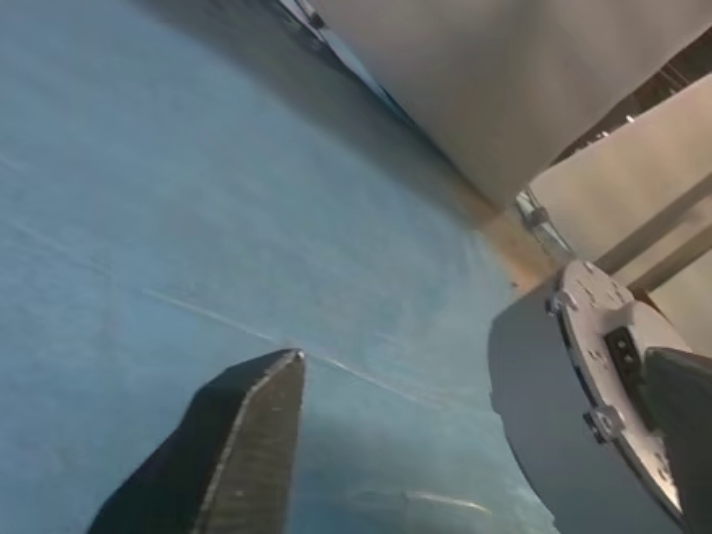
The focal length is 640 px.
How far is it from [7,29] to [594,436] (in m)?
0.283

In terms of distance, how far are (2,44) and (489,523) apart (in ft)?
0.957

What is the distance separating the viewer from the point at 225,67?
45.5cm

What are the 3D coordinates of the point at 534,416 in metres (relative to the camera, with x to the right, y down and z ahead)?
(0.049, 0.041, 0.168)

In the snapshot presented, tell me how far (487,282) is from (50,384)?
49.3 cm

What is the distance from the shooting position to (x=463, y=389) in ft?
1.213

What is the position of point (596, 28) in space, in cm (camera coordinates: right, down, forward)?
(30.3, -30.1, 79.7)

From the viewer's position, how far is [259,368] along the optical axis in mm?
90

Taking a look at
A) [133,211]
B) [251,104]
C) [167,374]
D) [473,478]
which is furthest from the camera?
[251,104]

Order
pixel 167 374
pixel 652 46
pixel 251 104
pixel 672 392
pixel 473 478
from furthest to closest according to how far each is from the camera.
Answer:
pixel 652 46 → pixel 251 104 → pixel 473 478 → pixel 167 374 → pixel 672 392

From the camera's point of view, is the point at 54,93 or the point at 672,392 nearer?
the point at 672,392

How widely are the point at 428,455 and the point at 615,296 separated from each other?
114 millimetres

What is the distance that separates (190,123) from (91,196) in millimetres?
120

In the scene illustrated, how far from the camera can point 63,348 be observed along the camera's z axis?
181mm

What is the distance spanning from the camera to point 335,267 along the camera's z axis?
0.355 meters

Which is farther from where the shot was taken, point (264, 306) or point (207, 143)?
point (207, 143)

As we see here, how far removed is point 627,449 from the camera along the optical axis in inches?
5.70

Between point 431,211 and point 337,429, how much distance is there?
433 mm

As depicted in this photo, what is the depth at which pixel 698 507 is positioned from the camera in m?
0.081

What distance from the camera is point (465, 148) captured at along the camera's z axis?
859 mm

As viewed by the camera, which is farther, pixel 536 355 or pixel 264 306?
pixel 264 306

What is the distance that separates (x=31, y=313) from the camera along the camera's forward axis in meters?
0.182

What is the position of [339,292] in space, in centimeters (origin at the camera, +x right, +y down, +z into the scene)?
(-0.8, 1.4, 33.7)
